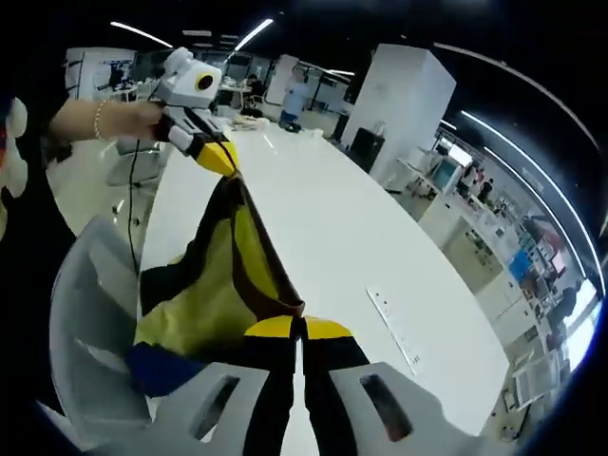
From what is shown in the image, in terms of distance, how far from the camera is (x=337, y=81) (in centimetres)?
493.6

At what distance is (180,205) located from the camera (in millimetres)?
549

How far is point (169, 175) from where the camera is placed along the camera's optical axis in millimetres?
645

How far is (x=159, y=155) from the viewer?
1.35 metres

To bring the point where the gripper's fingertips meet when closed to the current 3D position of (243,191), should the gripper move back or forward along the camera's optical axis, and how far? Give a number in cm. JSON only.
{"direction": "forward", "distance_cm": 6.2}

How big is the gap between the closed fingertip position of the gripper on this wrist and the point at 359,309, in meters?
0.40

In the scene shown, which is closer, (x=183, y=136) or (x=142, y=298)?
(x=183, y=136)

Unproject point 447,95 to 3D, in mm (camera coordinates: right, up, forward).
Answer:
(2367, 2141, 2012)

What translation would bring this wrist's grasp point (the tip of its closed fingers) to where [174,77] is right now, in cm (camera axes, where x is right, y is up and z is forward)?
(-16.7, 24.3, 3.0)

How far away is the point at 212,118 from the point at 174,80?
86mm

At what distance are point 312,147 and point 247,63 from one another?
568.1 cm

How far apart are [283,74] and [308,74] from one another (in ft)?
2.61

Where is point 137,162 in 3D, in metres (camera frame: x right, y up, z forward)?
(-1.372, 0.558, 1.216)

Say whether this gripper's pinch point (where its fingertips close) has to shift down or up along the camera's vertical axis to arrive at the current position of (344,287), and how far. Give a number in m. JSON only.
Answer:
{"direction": "down", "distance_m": 0.100}

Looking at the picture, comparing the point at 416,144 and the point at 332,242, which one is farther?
the point at 416,144

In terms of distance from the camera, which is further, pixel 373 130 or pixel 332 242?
pixel 373 130

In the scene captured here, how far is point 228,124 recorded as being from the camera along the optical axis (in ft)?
4.12

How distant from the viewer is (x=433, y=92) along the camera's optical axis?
1.95 metres

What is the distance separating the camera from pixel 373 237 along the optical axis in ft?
2.39

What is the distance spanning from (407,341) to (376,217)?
0.56m

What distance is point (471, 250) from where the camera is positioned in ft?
9.39

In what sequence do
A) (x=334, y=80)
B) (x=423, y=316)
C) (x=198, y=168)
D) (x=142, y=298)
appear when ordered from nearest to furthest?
(x=142, y=298)
(x=423, y=316)
(x=198, y=168)
(x=334, y=80)

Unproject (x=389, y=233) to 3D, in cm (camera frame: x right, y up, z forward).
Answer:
(37.7, -1.7, 78.8)

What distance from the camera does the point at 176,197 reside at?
570 millimetres

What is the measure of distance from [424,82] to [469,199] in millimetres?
2803

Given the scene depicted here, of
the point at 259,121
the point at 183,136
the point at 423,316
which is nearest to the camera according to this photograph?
the point at 183,136

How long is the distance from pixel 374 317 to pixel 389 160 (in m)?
2.71
